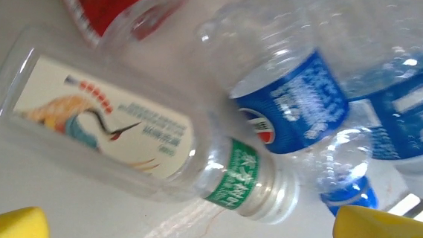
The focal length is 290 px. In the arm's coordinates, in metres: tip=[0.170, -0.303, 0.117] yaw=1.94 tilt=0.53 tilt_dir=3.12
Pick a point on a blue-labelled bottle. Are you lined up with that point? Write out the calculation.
Blue-labelled bottle: pixel (289, 103)
Spot straight below the gripper: (168, 190)
Gap right in the picture ≈ 0.063 m
Gap up in the picture ≈ 0.042 m
Picture right, in the arm's axes = (cos(yaw), sin(yaw)) = (cos(1.94), sin(1.94)) = (-0.361, 0.933)
Picture up, in the arm's axes = (-sin(yaw), cos(yaw)) = (-0.933, -0.361)
Move = gap right * picture right + gap up * picture up = 0.063 * (-0.361, 0.933) + 0.042 * (-0.933, -0.361) = (-0.062, 0.044) m
New position = tip + move = (0.170, -0.303) + (-0.062, 0.044) = (0.108, -0.259) m
Length of the move = sqrt((-0.062)^2 + 0.044^2) = 0.076 m
Lined up (within 0.02 m)? 0.076 >= 0.02, so no
